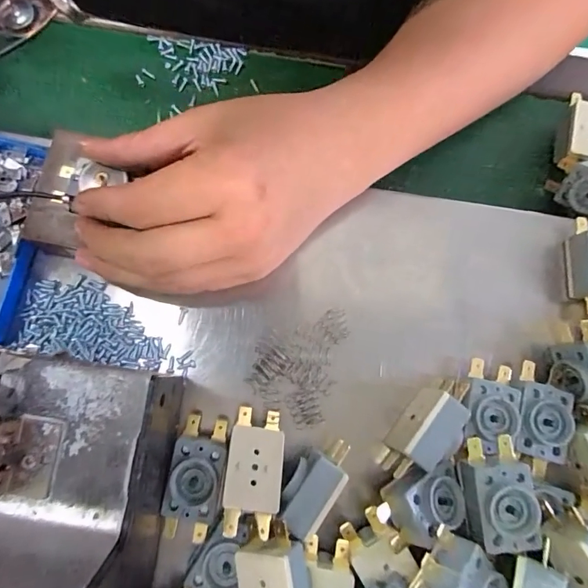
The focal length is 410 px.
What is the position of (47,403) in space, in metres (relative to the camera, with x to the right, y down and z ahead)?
(-0.088, 0.039, 0.138)

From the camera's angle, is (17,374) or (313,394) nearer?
(17,374)

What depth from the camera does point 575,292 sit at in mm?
255

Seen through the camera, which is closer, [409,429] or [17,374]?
[17,374]

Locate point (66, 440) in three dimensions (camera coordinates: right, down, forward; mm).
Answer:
(-80, 51, 136)

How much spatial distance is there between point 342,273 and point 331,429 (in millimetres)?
86

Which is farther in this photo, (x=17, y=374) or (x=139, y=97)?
(x=139, y=97)

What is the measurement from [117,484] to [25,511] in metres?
0.031

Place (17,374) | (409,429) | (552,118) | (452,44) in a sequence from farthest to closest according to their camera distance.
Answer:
1. (552,118)
2. (452,44)
3. (409,429)
4. (17,374)

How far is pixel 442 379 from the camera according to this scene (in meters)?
0.243

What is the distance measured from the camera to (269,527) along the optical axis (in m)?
0.194

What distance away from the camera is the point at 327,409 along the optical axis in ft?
0.740

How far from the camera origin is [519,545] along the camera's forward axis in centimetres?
19.6

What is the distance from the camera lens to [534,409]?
227 mm

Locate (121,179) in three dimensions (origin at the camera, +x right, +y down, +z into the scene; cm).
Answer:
(-8.6, -5.6, 19.4)

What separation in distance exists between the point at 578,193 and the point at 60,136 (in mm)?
309

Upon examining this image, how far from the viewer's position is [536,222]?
26.8cm

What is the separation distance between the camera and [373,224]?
0.820ft

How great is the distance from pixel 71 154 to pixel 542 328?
0.282m

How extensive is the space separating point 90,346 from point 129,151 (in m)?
0.104

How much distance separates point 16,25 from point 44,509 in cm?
31.6

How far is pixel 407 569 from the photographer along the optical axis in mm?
197

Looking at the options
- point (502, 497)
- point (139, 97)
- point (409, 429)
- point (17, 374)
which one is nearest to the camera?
point (17, 374)
